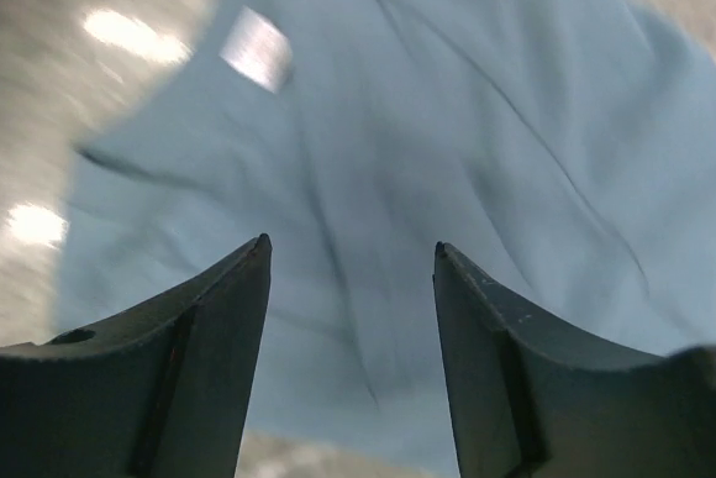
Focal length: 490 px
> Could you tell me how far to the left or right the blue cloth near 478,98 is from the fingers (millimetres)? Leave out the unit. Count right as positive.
58
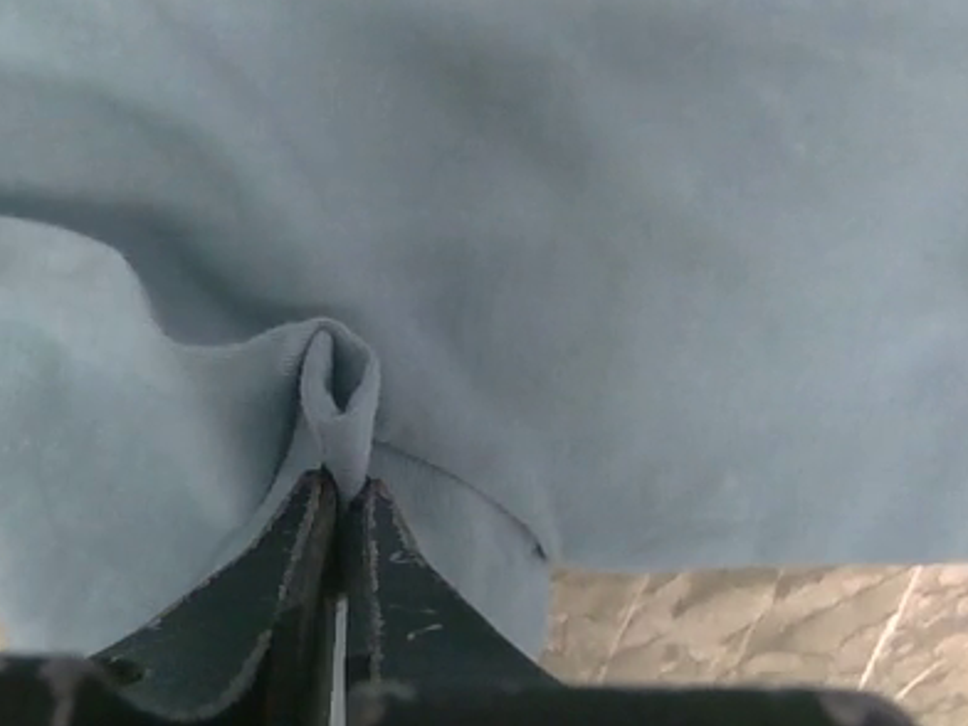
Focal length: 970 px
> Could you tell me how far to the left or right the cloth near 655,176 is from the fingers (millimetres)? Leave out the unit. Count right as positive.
58
